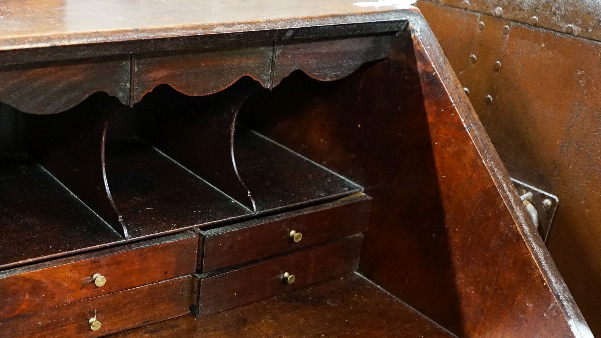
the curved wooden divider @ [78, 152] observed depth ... 38 inches.
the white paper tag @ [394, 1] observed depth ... 38 inches.
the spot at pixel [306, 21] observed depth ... 35 inches.
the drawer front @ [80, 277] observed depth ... 36 inches.
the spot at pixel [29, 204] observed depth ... 38 inches.
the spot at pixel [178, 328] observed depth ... 39 inches.
